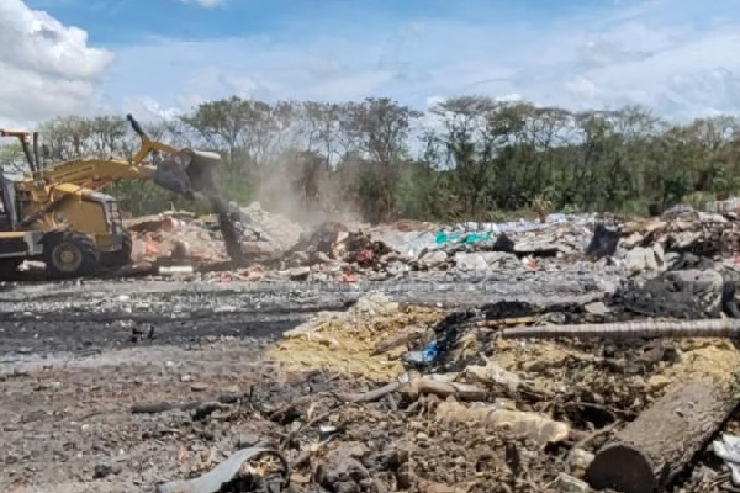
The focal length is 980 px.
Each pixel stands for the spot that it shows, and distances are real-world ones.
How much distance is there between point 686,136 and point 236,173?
15.4m

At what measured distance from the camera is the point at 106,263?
740 inches

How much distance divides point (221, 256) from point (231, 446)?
14.9 m

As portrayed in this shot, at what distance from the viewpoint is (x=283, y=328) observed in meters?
11.3

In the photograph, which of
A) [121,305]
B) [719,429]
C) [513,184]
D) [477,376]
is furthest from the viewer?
[513,184]

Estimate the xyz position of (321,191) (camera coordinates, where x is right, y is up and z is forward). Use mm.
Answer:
(-1376, 1550, 27719)

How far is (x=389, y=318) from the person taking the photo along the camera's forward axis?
35.2ft

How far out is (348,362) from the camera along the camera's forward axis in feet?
28.8

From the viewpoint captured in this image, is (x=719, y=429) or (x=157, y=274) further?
(x=157, y=274)

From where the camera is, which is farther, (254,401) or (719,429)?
(254,401)

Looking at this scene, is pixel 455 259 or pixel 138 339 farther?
pixel 455 259

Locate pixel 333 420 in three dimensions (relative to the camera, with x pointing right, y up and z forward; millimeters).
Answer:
(-234, -1122, 6312)

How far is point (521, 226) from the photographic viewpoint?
77.6 ft

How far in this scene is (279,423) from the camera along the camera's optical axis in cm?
661

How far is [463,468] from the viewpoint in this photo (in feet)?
17.4

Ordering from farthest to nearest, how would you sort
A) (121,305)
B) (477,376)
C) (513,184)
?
(513,184) → (121,305) → (477,376)

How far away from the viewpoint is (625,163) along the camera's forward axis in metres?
33.0

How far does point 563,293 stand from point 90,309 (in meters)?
6.69

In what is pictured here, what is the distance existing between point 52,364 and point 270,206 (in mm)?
17348

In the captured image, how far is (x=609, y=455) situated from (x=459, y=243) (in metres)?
15.5

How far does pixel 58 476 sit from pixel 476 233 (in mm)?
16534

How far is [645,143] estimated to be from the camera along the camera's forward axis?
33.1m

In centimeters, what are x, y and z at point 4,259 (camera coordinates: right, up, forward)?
(-665, -24, 1784)
